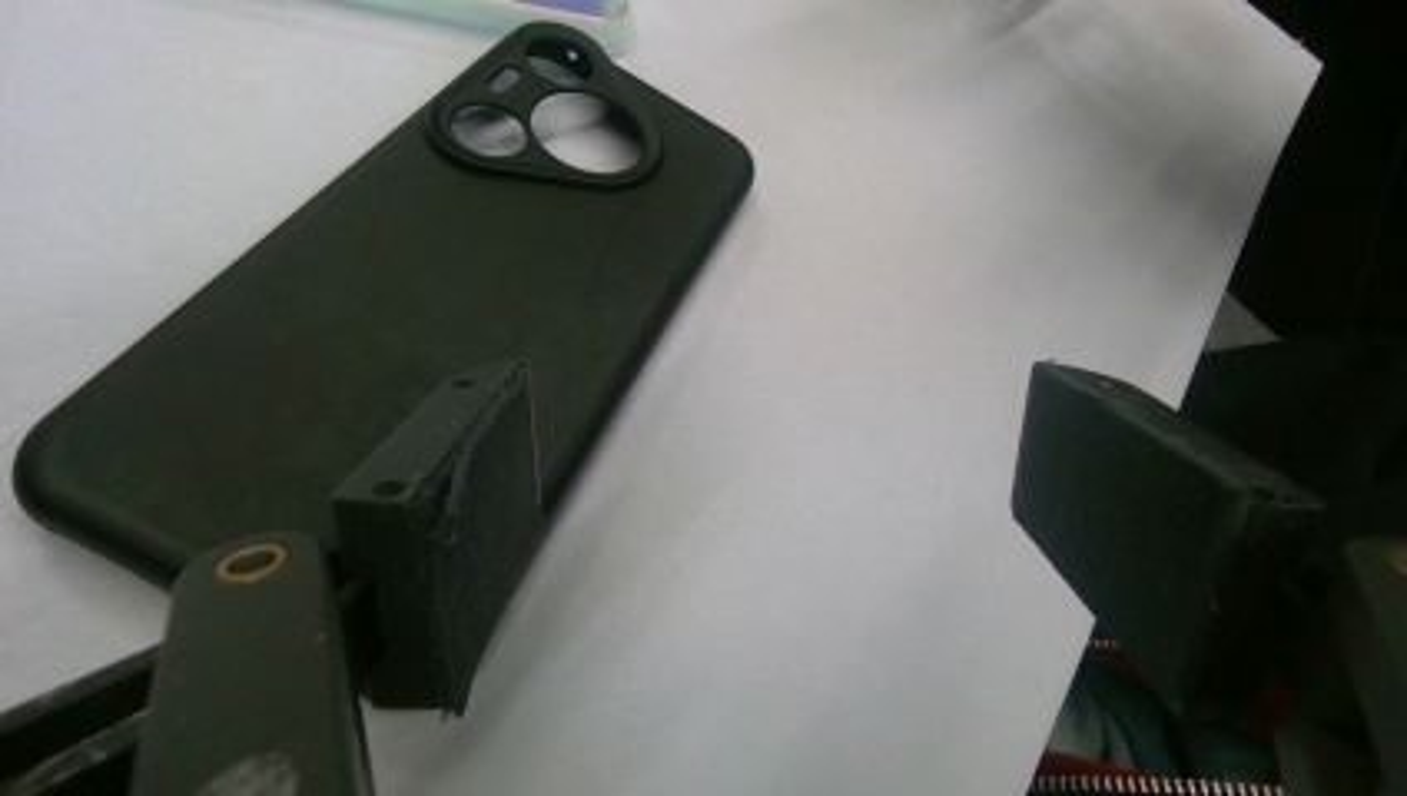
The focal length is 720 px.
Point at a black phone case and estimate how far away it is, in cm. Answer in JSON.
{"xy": [462, 260], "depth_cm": 15.3}
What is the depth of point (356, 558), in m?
0.064
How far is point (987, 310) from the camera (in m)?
0.224
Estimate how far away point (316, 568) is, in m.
0.062
